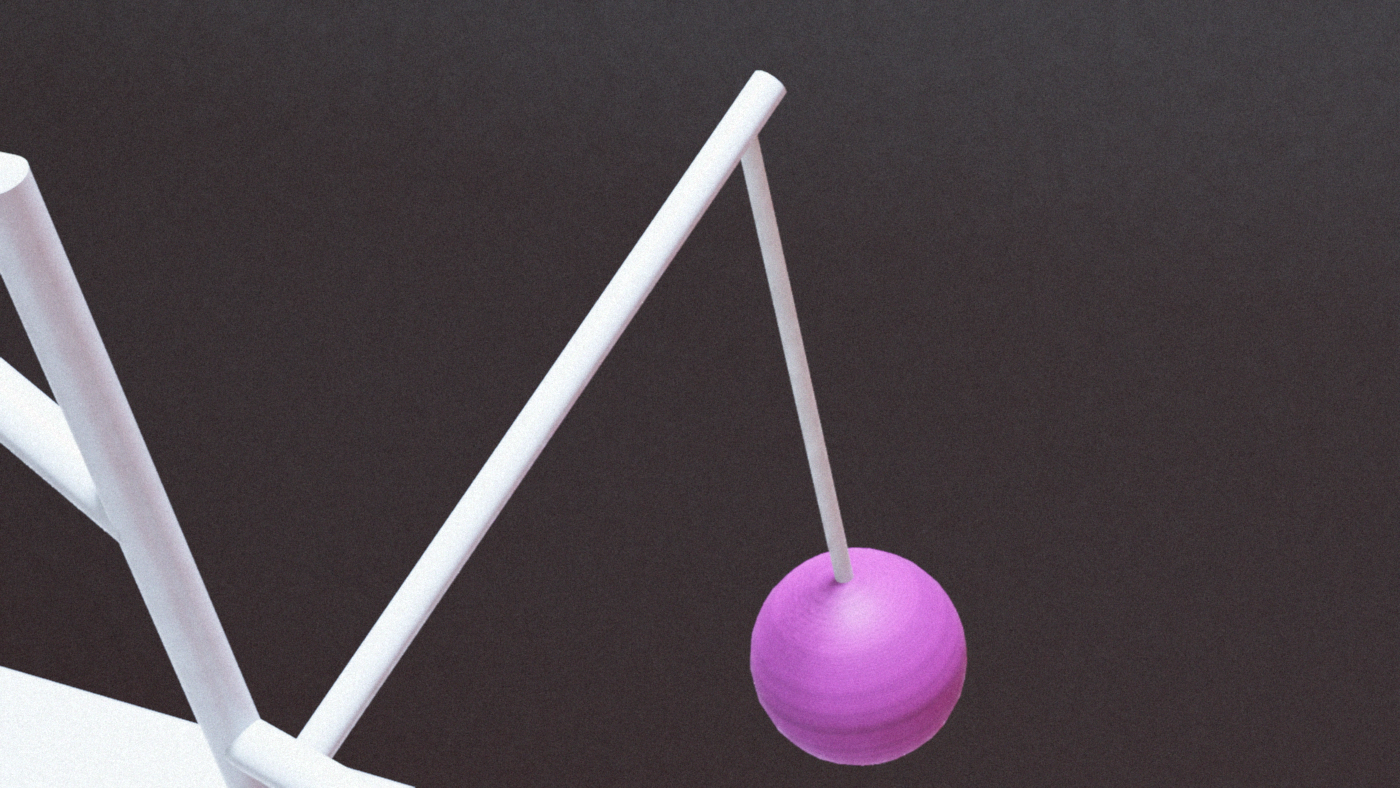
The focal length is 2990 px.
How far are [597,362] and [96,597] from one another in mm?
992

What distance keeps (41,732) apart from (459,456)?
32.8 cm

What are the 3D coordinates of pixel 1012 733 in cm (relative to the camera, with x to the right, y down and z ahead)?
(12.2, 13.3, 116.9)

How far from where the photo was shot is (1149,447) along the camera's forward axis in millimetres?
1024

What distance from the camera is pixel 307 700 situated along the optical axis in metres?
1.41

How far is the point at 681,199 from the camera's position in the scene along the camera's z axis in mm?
500

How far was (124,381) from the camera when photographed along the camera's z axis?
1.30 meters

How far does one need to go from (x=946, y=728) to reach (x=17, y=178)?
32.84 inches

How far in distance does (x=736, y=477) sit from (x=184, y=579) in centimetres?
71.2

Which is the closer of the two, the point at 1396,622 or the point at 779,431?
the point at 1396,622

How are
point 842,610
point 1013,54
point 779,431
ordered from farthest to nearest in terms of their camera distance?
1. point 779,431
2. point 1013,54
3. point 842,610

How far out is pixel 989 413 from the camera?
3.449 ft

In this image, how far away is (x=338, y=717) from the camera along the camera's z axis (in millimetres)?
476

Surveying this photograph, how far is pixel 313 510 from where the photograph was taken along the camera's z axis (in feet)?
4.26

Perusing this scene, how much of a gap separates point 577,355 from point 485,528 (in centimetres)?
3.2

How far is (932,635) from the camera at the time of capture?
0.58 metres

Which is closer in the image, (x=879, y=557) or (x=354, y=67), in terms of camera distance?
(x=879, y=557)

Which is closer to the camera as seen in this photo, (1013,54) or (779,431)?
(1013,54)

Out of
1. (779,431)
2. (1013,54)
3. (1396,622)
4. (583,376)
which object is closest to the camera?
(583,376)

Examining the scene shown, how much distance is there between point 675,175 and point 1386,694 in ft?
1.01

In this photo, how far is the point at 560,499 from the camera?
1208mm

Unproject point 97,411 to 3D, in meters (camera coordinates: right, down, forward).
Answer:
(-0.083, 0.002, 0.414)

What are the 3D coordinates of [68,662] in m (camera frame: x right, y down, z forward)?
(-0.317, 0.135, 1.500)
